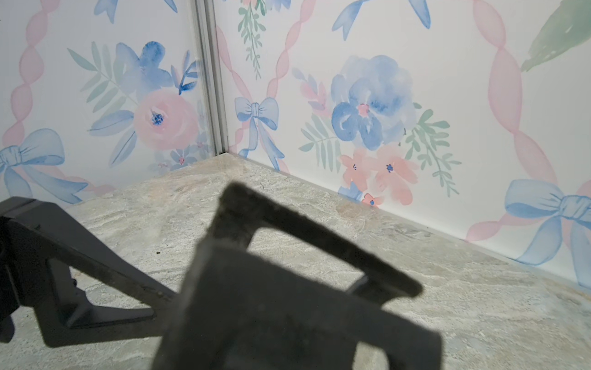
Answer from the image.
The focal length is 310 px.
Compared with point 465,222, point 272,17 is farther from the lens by 0.140 m.
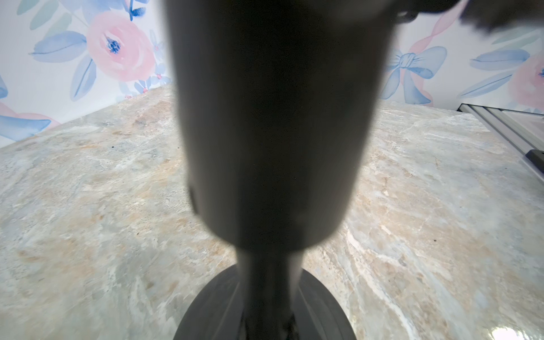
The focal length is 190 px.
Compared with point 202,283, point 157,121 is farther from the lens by 0.194 m.
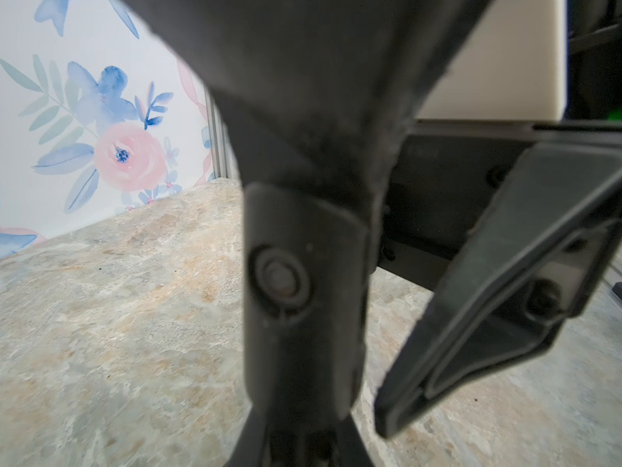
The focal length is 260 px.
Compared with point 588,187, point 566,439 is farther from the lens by 0.114 m.
